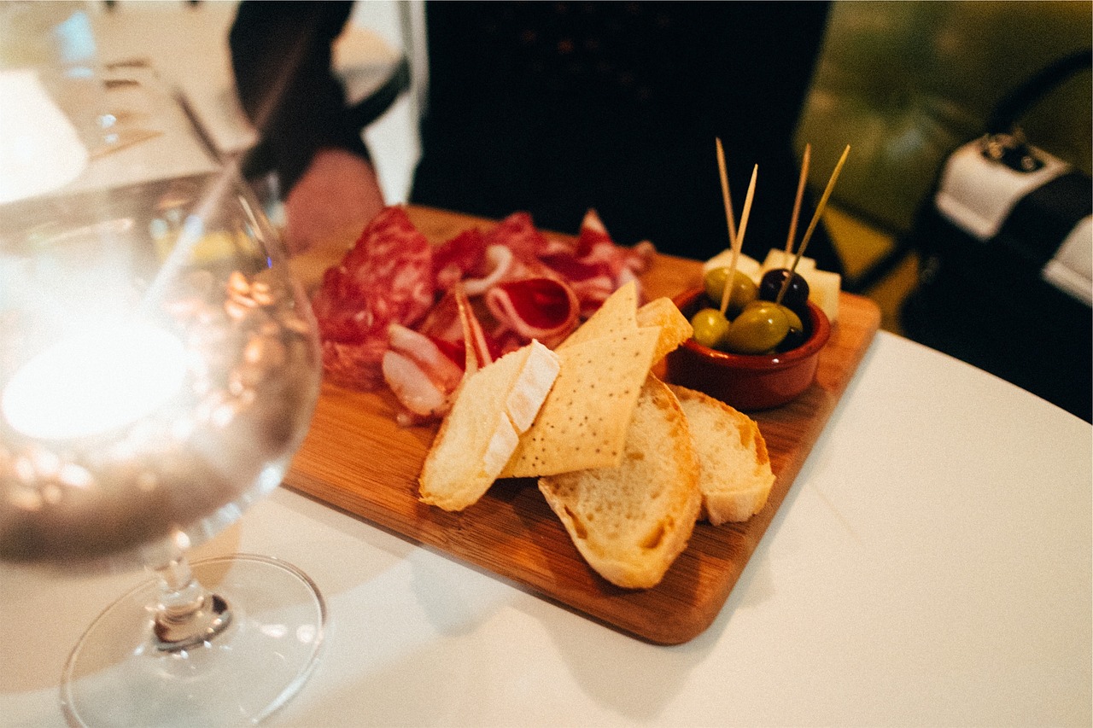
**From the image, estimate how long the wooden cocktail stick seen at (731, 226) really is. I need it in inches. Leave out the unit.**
3.4

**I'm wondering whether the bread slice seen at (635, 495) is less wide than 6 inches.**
Yes

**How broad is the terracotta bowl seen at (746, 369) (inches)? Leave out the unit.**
2.7

